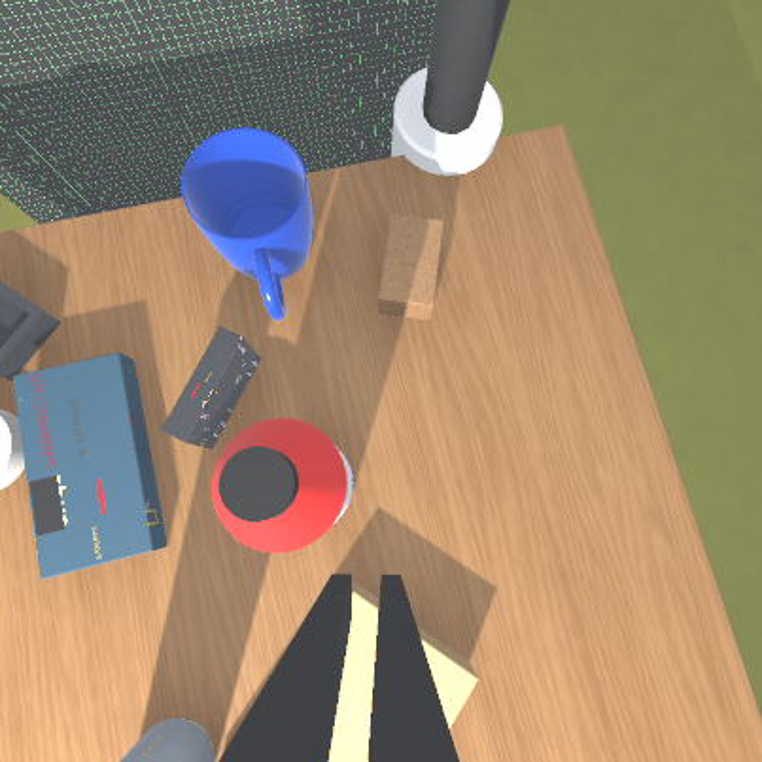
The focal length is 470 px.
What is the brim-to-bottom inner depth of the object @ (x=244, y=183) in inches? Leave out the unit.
2.9

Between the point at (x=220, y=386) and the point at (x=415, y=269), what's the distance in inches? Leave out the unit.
6.4

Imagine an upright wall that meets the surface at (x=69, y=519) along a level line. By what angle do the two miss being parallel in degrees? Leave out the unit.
90

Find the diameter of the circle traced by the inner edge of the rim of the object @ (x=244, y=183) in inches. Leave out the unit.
3.0

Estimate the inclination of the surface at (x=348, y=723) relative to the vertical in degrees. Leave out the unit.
90

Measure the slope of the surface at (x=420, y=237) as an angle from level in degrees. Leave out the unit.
0

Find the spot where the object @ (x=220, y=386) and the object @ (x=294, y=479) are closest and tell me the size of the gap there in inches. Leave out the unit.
1.6

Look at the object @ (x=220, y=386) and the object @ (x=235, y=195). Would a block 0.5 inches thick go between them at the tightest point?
Yes

